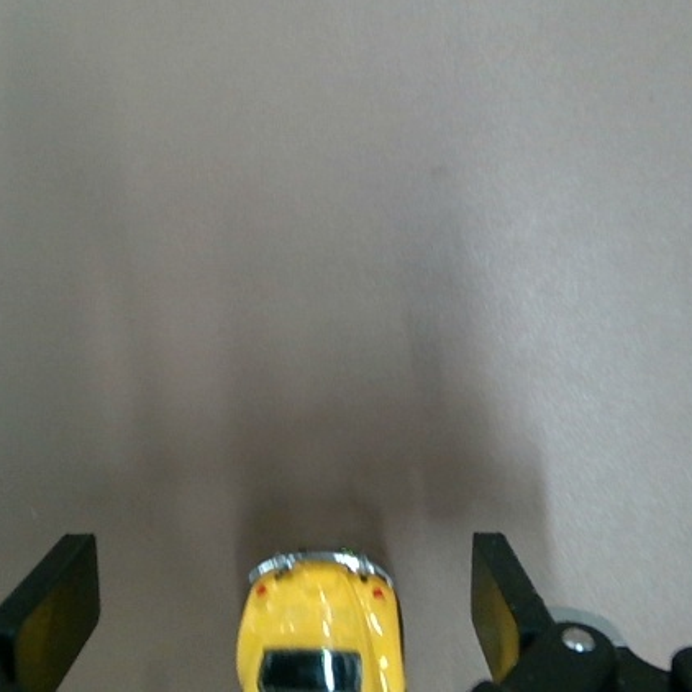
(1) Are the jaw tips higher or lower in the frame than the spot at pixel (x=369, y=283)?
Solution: In the frame, the jaw tips appear lower than the spot at pixel (x=369, y=283).
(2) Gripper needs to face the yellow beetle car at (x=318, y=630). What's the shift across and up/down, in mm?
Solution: The move is 9 millimetres to the right and 17 millimetres down.
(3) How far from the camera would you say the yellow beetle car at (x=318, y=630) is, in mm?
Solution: Around 155 millimetres.
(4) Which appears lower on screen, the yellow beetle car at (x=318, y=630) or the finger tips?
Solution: In the picture, the yellow beetle car at (x=318, y=630) appears lower than the finger tips.
